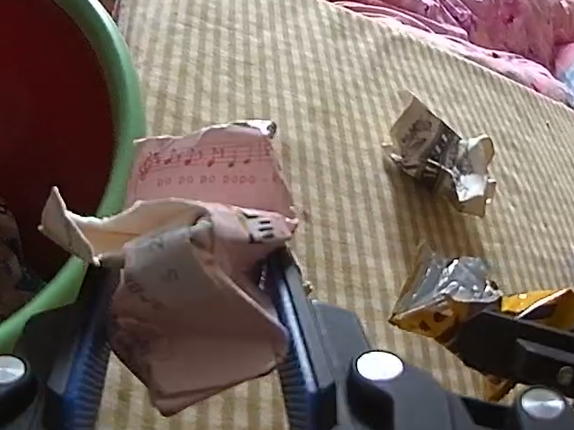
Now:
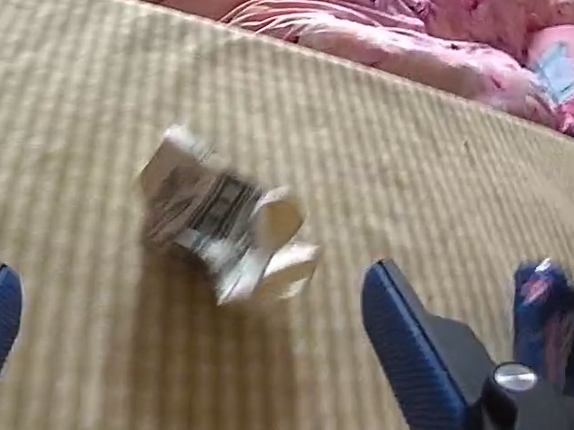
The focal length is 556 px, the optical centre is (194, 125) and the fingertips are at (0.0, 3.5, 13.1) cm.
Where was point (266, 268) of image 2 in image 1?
[483, 184]
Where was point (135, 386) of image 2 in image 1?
[407, 266]
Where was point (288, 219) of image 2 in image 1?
[489, 154]
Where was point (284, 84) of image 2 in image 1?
[433, 71]
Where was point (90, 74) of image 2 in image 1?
[316, 52]
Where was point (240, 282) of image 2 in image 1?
[469, 191]
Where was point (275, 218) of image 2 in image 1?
[486, 151]
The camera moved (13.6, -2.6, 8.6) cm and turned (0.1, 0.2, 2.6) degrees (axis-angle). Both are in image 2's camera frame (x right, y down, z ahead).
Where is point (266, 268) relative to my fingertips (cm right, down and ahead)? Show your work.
Same point in image 1: (483, 184)
Lens distortion: too large to triangulate
Depth ~ 19.9 cm
Right of the camera ~ 2.7 cm
Down from the camera ~ 5.3 cm
From the fingertips = (right, down, depth) - fingertips = (2.7, 5.3, 19.9) - (0.0, 3.5, 13.1) = (2.7, 1.8, 6.8) cm
Between the fingers? no
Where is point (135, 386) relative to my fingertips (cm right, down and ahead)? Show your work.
Same point in image 1: (407, 266)
Lens distortion: too large to triangulate
Depth ~ 18.3 cm
Right of the camera ~ -2.1 cm
Down from the camera ~ 9.4 cm
From the fingertips = (right, down, depth) - fingertips = (-2.1, 9.4, 18.3) - (0.0, 3.5, 13.1) = (-2.1, 5.9, 5.2) cm
Between the fingers? no
